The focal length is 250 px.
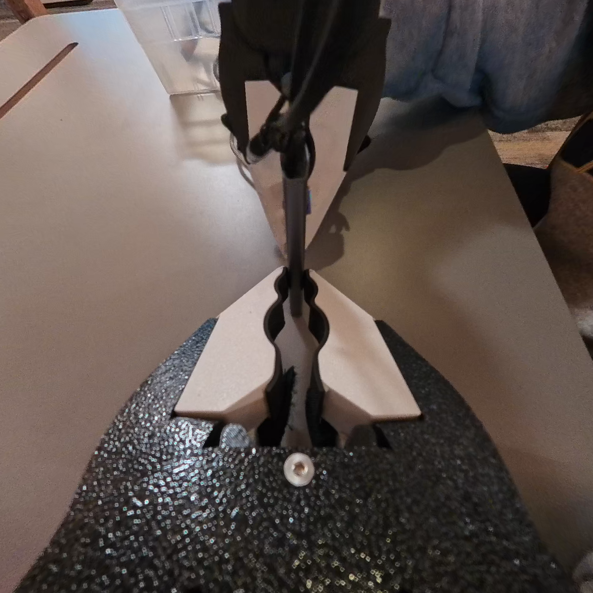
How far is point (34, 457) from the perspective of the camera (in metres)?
0.141

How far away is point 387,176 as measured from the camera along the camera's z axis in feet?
0.736

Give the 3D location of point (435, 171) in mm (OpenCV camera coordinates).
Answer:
(124, -111, 222)

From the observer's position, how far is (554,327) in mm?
152

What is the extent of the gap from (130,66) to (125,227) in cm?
33.3

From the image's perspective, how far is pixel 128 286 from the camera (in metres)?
0.191

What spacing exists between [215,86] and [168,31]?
62mm

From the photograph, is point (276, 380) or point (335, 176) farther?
point (335, 176)

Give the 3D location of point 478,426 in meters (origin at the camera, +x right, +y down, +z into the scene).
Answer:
(0.045, 0.032, 0.061)

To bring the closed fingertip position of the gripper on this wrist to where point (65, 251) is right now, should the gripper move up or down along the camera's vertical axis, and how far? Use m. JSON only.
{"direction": "up", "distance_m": 0.023}

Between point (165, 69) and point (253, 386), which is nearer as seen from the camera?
point (253, 386)

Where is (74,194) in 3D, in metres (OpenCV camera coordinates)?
(-0.219, -0.101, 0.245)

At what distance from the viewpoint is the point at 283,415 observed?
0.142 metres

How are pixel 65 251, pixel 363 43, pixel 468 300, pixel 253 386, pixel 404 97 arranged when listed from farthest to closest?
pixel 404 97 → pixel 65 251 → pixel 468 300 → pixel 363 43 → pixel 253 386

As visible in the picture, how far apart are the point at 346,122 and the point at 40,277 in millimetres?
256

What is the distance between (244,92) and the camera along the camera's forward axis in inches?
5.38

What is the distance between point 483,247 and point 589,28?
0.195m

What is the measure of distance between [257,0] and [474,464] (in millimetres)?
201

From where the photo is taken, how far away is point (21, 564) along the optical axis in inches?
4.74

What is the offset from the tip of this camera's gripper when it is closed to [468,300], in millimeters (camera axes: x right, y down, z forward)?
(114, 18, 13)

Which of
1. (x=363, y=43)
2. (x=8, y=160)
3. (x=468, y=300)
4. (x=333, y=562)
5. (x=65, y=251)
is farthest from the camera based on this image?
(x=8, y=160)

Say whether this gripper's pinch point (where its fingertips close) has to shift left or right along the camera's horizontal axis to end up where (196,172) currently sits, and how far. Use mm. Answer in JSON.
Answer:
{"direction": "left", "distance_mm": 99}

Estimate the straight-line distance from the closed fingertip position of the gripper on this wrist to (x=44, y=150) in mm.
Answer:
351

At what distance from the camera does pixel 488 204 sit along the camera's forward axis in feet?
0.656

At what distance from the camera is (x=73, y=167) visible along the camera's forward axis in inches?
10.45

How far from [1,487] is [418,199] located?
0.331 m

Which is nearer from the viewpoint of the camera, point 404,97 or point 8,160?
point 404,97
